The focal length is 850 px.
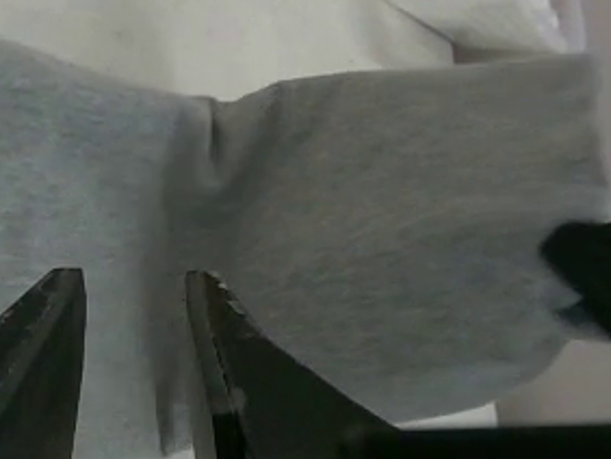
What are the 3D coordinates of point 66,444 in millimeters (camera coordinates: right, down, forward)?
(-38, 35, 132)

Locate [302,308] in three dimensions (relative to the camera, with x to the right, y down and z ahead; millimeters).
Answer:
(-2, 28, 308)

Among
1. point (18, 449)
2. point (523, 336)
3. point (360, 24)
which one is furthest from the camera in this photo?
point (360, 24)

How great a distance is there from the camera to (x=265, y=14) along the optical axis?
492 millimetres

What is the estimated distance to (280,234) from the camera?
326mm

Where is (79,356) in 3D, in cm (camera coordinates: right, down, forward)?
(-4.0, 2.3, 14.7)

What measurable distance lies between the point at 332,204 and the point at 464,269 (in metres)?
0.055

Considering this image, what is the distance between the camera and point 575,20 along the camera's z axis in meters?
0.792

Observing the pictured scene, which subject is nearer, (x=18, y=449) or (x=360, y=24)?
(x=18, y=449)

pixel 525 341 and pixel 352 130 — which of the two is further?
pixel 352 130

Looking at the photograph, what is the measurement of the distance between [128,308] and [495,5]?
1.337ft

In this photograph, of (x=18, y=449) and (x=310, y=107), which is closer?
(x=18, y=449)

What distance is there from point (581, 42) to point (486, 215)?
56.8 centimetres

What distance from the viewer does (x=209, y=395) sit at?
92 millimetres

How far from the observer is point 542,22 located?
26.82 inches

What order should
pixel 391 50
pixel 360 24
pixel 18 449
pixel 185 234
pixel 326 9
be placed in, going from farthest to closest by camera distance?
pixel 391 50, pixel 360 24, pixel 326 9, pixel 185 234, pixel 18 449

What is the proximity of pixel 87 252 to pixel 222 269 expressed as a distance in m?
0.059

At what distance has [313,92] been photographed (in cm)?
33.8

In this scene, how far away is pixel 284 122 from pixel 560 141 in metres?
0.110

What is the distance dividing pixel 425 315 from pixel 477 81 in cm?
8.3

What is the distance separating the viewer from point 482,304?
0.287m

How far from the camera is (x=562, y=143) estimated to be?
28.2cm

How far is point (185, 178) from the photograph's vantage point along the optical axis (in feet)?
1.250
